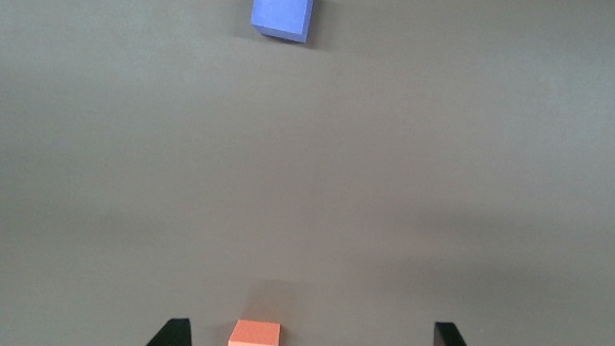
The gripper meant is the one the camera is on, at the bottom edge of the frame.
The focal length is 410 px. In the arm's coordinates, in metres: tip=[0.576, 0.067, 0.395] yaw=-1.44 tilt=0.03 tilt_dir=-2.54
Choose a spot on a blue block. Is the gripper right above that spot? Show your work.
Blue block: pixel (282, 2)
Spot straight below the gripper: (328, 181)
Gap right in the picture ~ -0.048 m
Gap up in the picture ~ 0.213 m
Picture right, in the arm's axes = (cos(yaw), sin(yaw)) = (cos(-1.44), sin(-1.44)) = (0.130, -0.991)
Picture up, in the arm's axes = (-sin(yaw), cos(yaw)) = (0.991, 0.130)
Move = gap right * picture right + gap up * picture up = -0.048 * (0.130, -0.991) + 0.213 * (0.991, 0.130) = (0.205, 0.075) m
Goal = tip + move = (0.576, 0.067) + (0.205, 0.075) = (0.781, 0.142) m
Distance to move = sqrt(0.205**2 + 0.075**2) = 0.218 m
Lined up (within 0.02 m)? 0.218 >= 0.02, so no
